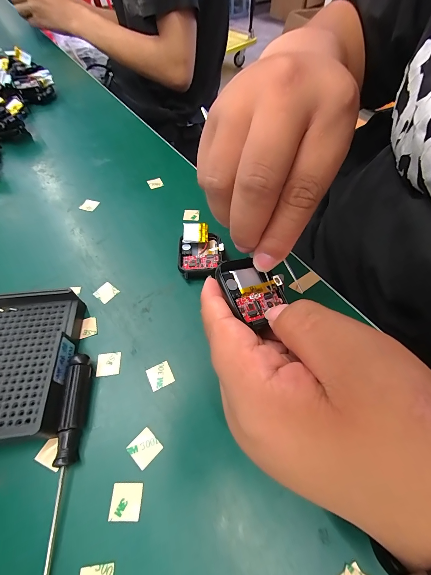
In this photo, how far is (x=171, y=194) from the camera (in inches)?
10.72

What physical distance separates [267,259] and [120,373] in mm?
121

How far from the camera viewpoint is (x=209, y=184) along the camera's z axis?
0.131 meters

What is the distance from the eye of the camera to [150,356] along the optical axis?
17.5 cm

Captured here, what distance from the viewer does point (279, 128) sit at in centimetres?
11.1

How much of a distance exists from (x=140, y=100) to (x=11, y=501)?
0.753 meters

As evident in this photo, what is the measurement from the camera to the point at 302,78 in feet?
0.360

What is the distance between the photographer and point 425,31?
0.204 m

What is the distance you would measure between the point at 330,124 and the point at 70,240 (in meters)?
0.226

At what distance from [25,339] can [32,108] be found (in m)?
0.395

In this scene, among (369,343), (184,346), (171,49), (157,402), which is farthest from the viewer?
(171,49)

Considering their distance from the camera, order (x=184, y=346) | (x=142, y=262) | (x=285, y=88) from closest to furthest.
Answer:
(x=285, y=88) → (x=184, y=346) → (x=142, y=262)

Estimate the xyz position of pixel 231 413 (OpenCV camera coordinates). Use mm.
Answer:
(7, 54, 109)

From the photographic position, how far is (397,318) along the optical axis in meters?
0.211

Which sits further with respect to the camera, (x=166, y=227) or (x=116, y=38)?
(x=116, y=38)

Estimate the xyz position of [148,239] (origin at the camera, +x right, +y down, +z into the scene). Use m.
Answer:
(-0.063, -0.045, 0.238)

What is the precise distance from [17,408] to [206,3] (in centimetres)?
75.7

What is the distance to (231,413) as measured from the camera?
0.356 feet

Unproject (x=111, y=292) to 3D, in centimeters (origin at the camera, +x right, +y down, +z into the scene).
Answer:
(-8.4, 0.4, 20.4)

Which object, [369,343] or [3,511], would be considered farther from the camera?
[3,511]

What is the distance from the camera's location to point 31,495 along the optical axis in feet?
0.437

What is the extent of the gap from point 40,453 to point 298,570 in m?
0.144

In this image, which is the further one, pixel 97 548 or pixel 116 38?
pixel 116 38
